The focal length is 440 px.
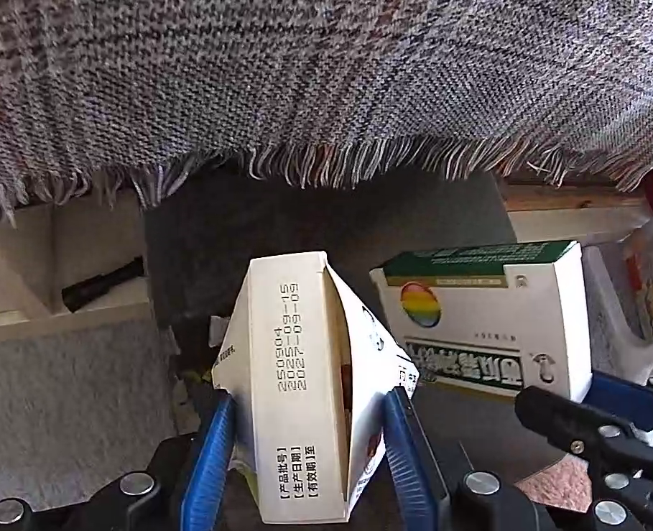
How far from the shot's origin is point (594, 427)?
0.12 metres

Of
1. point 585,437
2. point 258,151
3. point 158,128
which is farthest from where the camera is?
point 258,151

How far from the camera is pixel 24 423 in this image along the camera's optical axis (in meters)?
0.30

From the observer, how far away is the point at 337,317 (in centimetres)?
11.8

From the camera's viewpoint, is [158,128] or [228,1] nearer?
[228,1]

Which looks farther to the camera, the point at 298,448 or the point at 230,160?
the point at 230,160

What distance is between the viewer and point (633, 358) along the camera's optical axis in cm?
51.1

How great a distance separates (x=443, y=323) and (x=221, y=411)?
0.11 meters

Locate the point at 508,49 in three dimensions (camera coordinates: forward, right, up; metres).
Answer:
(0.149, 0.071, 0.085)

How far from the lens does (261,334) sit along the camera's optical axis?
0.374 feet

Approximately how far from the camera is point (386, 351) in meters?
0.12

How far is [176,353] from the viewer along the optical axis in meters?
0.16

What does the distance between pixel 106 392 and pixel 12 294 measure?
0.397 ft

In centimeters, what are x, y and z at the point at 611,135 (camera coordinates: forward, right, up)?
(22.7, 17.8, 8.3)

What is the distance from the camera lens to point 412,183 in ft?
0.74

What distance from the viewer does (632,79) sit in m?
0.18

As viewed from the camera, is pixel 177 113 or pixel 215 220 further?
pixel 215 220

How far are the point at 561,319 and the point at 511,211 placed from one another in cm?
39.4

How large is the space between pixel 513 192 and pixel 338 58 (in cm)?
39.8

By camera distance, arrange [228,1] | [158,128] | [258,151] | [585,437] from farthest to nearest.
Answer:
[258,151] > [158,128] > [585,437] > [228,1]

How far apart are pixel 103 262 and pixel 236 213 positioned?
0.681 ft

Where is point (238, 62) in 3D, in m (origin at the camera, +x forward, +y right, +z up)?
(0.127, -0.027, 0.064)

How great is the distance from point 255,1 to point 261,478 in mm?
128
